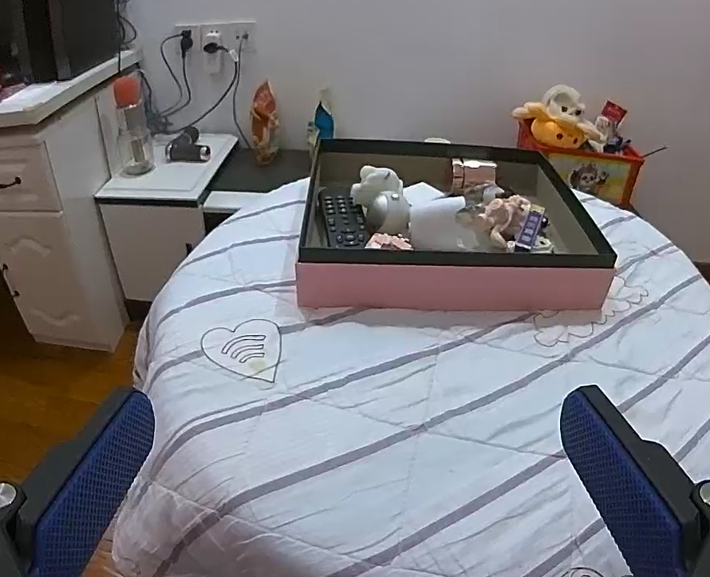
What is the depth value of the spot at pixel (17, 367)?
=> 122.1 cm
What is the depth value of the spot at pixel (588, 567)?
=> 23.8 cm
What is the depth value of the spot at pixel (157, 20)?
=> 120.7 cm
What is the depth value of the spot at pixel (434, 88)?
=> 131.6 cm
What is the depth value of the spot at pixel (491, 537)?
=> 25.8 cm
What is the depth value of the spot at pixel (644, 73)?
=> 121.7 cm
